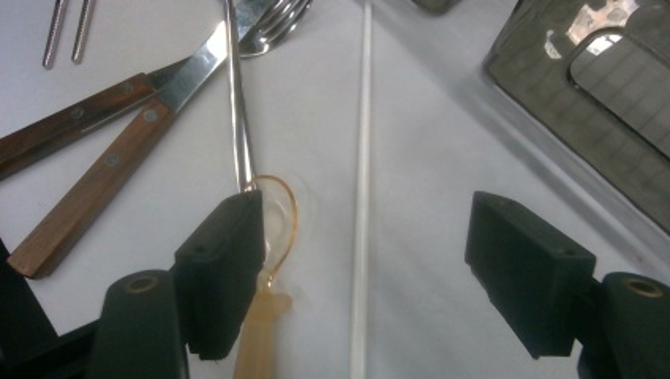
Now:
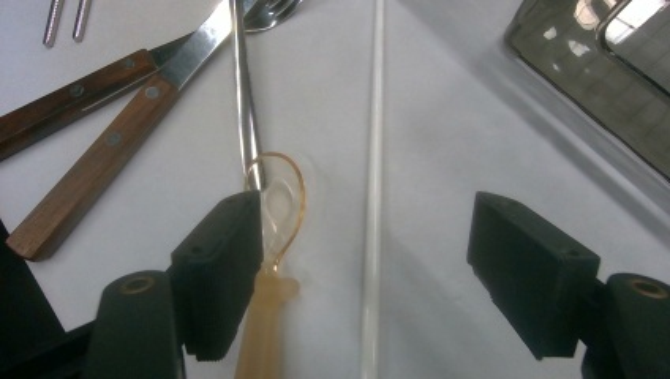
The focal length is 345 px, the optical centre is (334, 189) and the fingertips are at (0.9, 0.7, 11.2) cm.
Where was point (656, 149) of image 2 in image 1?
[619, 171]
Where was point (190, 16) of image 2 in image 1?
[187, 41]
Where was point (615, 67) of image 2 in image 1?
[580, 97]
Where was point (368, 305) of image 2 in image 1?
[356, 317]
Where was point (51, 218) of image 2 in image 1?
[51, 237]
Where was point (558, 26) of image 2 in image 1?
[531, 56]
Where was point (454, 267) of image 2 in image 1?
[436, 281]
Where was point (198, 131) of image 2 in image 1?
[194, 153]
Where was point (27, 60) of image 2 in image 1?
[27, 82]
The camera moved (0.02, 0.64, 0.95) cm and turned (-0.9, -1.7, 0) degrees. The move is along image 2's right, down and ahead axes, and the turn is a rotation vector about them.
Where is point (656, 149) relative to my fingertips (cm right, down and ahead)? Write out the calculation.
Same point in image 1: (619, 171)
Lens distortion: small
With the camera's turn undone = (619, 171) rotated by (0.9, 1.7, 0) degrees = (637, 165)
Shift in x = 637 - 656 = -19 px
Pixels from centre = 637 - 334 = 303 px
Depth = (focal length * move right - pixels from centre * move ahead) / shift = (345 * 0.02 - 303 * 0.95) / (-19) = (6.9 - 287.85) / (-19) = -280.95 / (-19) = 14.8 cm
Right of the camera ~ 14.0 cm
Down from the camera ~ -1.7 cm
Offset = (right, down, depth) - fingertips = (14.0, -1.7, 14.8) - (0.9, 0.7, 11.2) = (13.1, -2.4, 3.6) cm
Would closing now pinch that exact spot? no
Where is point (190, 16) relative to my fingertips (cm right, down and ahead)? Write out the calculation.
Same point in image 1: (187, 41)
Lens distortion: small
With the camera's turn undone = (187, 41) rotated by (0.9, 1.7, 0) degrees = (198, 36)
Shift in y = 36 - 16 = 20 px
Pixels from centre = 36 - 189 = -153 px
Depth = (focal length * move down - pixels from centre * move ahead) / shift = (345 * 0.64 - (-153) * 0.95) / 20 = (220.8 - (-145.35)) / 20 = 366.15 / 20 = 18.3 cm
Right of the camera = (x - centre x) * depth / focal length = (190 - 334) * 18.3 / 345 = -7.6 cm
Down from the camera = (y - centre y) * depth / focal length = (16 - 189) * 18.3 / 345 = -9.2 cm
Offset = (right, down, depth) - fingertips = (-7.6, -9.2, 18.3) - (0.9, 0.7, 11.2) = (-8.5, -9.9, 7.1) cm
Would closing now pinch that exact spot? no
